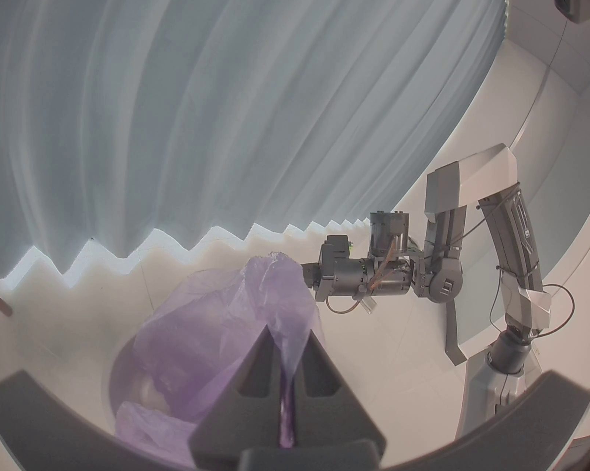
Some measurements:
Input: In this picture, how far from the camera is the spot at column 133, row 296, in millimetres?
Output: 391
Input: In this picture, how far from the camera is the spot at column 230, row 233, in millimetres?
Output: 757
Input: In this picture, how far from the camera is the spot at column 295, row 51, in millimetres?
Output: 344
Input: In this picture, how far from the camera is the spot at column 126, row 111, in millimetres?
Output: 204
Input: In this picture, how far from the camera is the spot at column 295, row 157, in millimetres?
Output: 610
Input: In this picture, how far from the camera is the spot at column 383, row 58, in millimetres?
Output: 419
